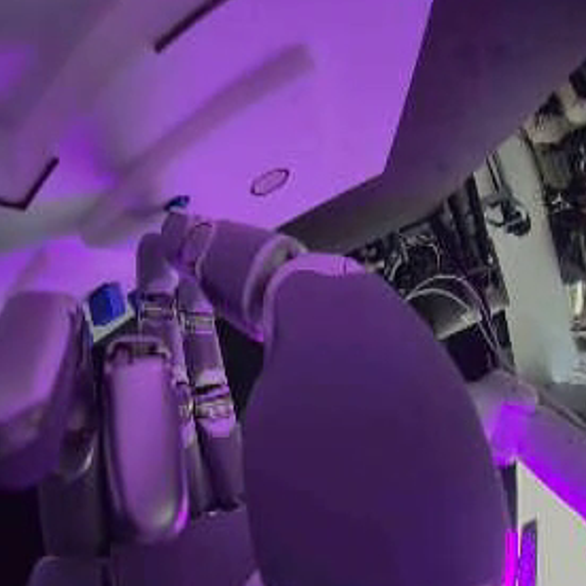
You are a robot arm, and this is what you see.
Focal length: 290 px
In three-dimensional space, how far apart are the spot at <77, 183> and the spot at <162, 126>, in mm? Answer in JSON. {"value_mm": 35}
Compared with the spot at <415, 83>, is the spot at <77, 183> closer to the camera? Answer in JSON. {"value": true}
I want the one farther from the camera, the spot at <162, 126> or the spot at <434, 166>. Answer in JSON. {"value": "spot at <434, 166>"}
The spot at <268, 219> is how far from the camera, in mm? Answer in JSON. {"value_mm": 210}
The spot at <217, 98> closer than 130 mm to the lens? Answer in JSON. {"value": true}
